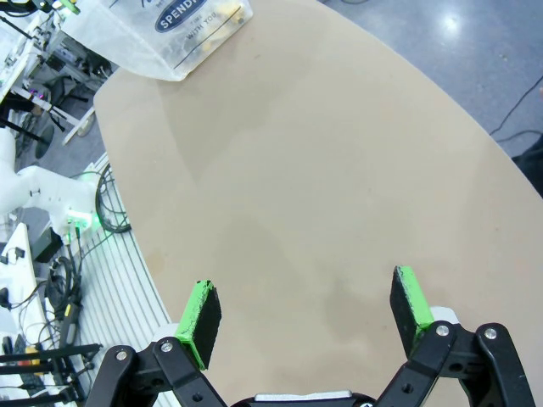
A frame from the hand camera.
### How far apart are the spot at (499, 131) and the spot at (277, 280) in real space, point to point? (Unit: mm)
About 1325 mm.

### Compute the depth of the spot at (277, 280) in camera coordinates. (Unit: mm)
About 437 mm.

### Depth to the spot at (467, 270), please. (Unit: mm)
About 365 mm.

### Based on this photo, what's the distance between the spot at (226, 41) and the spot at (82, 130)? (Unit: mm)
About 2013 mm.

### how far is the spot at (120, 119) from the spot at (250, 197) in real life
(Unit: mm)
About 428 mm.

